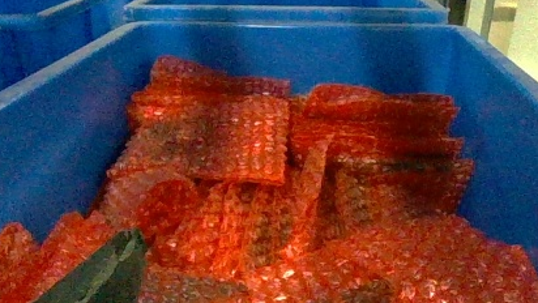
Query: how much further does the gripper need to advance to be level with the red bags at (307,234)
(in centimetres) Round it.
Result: 16 centimetres forward.
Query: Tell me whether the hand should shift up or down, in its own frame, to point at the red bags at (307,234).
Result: Down.
